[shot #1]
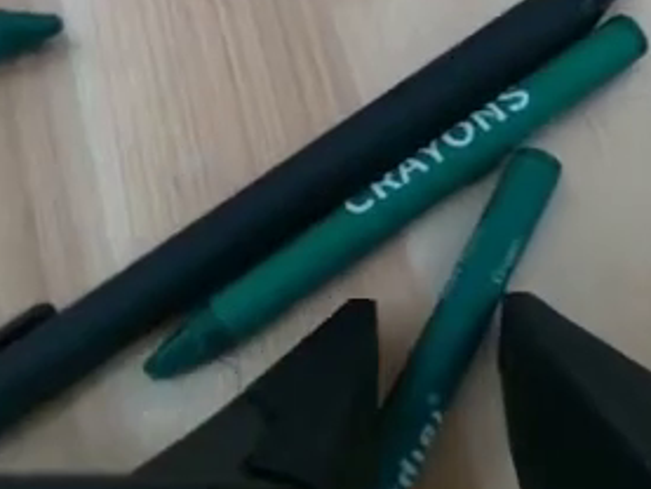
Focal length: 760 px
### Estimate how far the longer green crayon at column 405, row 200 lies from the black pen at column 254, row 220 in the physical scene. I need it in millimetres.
Just about 22 millimeters.

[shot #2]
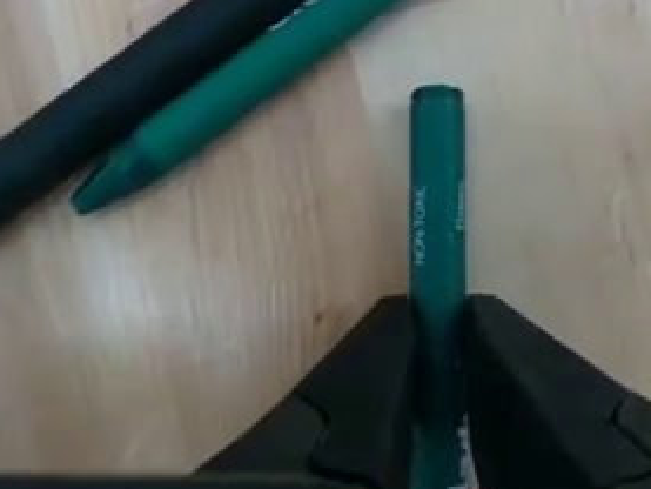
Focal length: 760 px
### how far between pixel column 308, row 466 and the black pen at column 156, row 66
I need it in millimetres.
Straight line: 57 millimeters.

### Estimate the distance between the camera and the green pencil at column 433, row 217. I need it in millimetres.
97 millimeters from the camera.

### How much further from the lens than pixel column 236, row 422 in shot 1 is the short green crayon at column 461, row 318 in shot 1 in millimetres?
37 millimeters behind.

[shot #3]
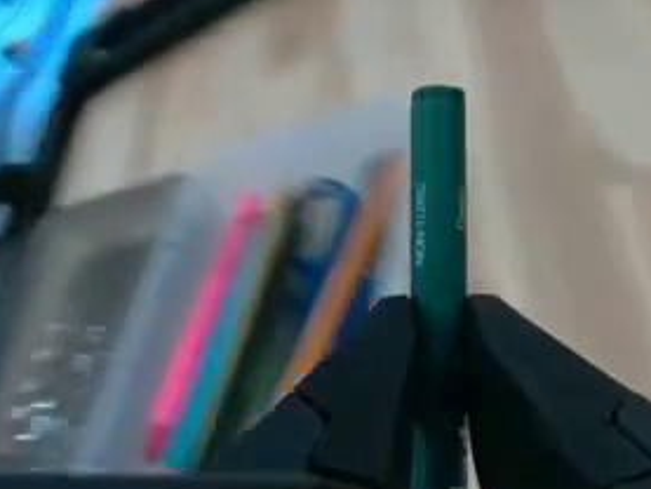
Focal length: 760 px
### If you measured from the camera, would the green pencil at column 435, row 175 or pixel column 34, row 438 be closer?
The green pencil at column 435, row 175 is nearer.

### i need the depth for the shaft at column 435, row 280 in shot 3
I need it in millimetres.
98 millimeters.

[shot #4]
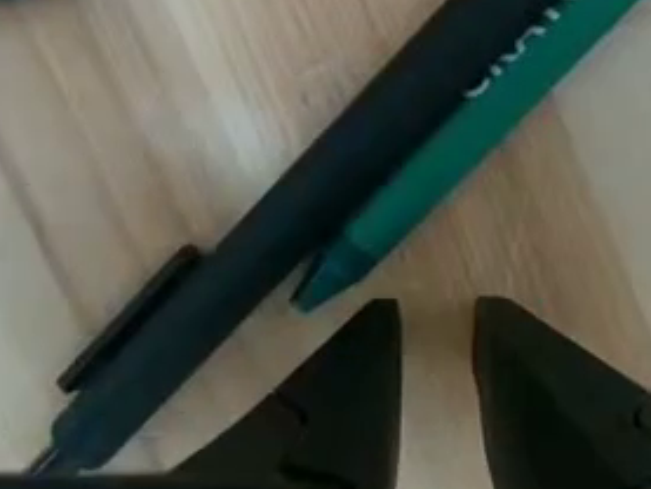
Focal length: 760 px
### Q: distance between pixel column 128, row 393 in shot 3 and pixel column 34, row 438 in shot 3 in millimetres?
That's roughly 97 millimeters.

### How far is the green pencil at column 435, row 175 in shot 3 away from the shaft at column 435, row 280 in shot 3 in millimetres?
Approximately 14 millimeters.

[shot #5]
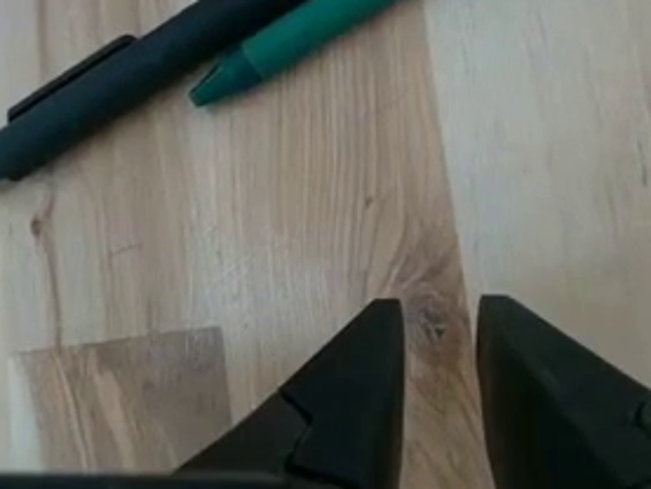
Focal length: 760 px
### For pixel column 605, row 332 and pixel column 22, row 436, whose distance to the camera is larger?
Pixel column 22, row 436 is further away.

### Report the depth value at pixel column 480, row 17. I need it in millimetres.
The camera is 131 millimeters from pixel column 480, row 17.

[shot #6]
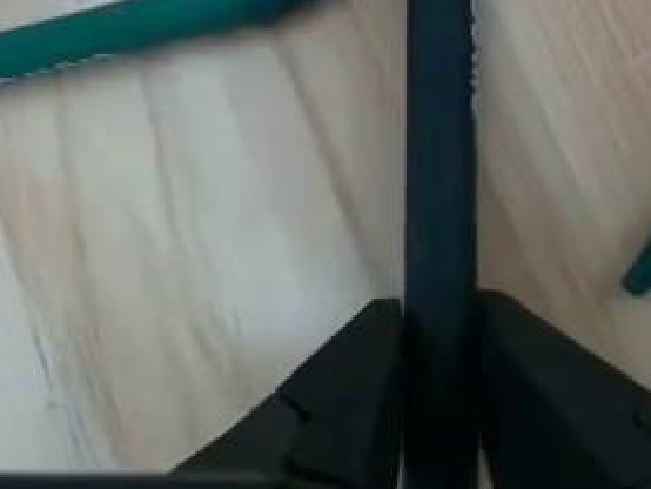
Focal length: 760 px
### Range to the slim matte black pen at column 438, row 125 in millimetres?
Close to 88 millimeters.

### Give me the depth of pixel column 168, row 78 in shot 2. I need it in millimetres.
Roughly 98 millimeters from the viewpoint.

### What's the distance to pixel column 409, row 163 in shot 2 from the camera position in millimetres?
Looks like 101 millimeters.

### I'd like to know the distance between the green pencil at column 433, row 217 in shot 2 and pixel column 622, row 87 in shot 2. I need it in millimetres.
Best guess: 32 millimeters.

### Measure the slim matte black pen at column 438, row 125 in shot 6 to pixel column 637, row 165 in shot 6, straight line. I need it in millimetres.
My estimate is 25 millimeters.

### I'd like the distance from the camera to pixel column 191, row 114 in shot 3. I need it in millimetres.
Looks like 503 millimeters.

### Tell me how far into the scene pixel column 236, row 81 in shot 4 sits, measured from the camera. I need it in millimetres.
The camera is 107 millimeters from pixel column 236, row 81 in shot 4.

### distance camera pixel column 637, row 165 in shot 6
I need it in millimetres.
The camera is 89 millimeters from pixel column 637, row 165 in shot 6.

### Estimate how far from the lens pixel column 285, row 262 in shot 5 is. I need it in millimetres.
The depth is 136 millimeters.

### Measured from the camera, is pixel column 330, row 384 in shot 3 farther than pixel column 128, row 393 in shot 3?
No.

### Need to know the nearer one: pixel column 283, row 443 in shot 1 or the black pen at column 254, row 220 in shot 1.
Pixel column 283, row 443 in shot 1 sits closer.

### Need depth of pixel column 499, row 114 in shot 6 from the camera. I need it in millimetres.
The depth is 92 millimeters.

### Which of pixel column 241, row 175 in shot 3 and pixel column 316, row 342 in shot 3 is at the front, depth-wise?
Pixel column 316, row 342 in shot 3 is closer.

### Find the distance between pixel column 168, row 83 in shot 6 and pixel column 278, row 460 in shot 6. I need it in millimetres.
approx 56 millimeters

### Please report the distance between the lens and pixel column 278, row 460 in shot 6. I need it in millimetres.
About 63 millimeters.

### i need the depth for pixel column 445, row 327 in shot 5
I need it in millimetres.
128 millimeters or so.

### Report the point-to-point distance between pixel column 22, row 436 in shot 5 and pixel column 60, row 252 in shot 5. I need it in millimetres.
That's roughly 34 millimeters.

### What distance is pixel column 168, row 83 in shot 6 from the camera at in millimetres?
Pixel column 168, row 83 in shot 6 sits about 100 millimeters away.

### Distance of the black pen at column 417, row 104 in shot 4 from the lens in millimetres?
Close to 99 millimeters.

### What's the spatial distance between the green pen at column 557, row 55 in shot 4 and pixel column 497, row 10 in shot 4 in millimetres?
Close to 10 millimeters.

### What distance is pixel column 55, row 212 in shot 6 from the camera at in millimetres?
About 103 millimeters.

